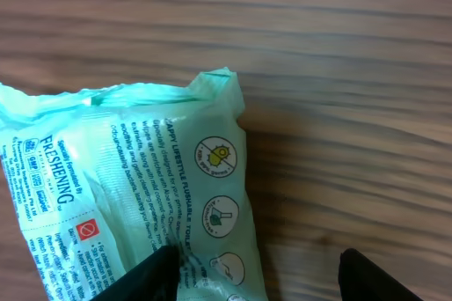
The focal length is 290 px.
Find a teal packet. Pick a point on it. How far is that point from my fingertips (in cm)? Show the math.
Where the fingertips would meet: at (261, 262), depth ≈ 9.5 cm
Teal packet: at (122, 153), depth ≈ 8.4 cm
Ahead = object depth − fingertip depth = 8.4 − 9.5 = -1.1 cm
Right of the fingertips ≈ -4.1 cm
Down from the fingertips ≈ -3.6 cm
Straight-line distance = √(ahead² + right² + down²) = √((-1.1)² + (-4.1)² + (-3.6)²) = 5.6 cm
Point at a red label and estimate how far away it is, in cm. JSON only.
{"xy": [87, 229], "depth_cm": 9.0}
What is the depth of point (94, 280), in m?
0.092
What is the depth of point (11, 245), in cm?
11.4
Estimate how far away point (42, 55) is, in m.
0.106
